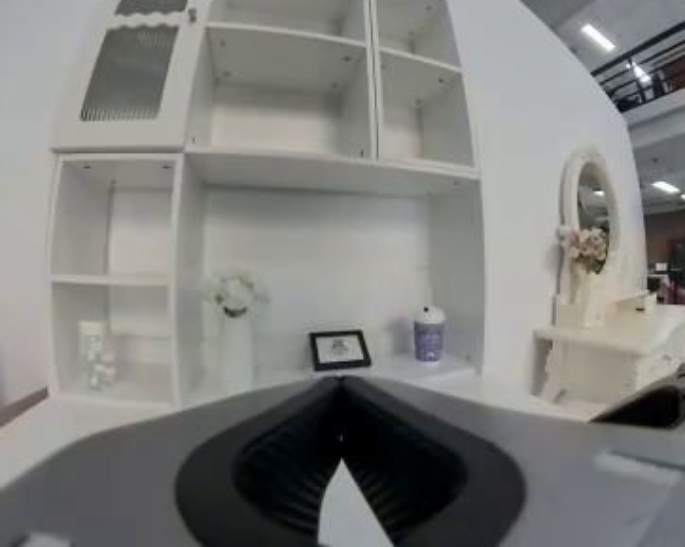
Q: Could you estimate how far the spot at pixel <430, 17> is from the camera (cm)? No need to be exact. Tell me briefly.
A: Seen from the camera, the spot at pixel <430, 17> lies at a depth of 73 cm.
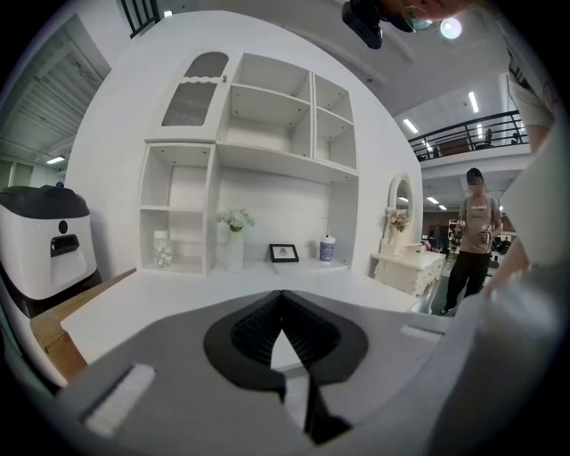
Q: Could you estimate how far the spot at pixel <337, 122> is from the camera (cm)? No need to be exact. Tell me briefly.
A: Seen from the camera, the spot at pixel <337, 122> lies at a depth of 62 cm.
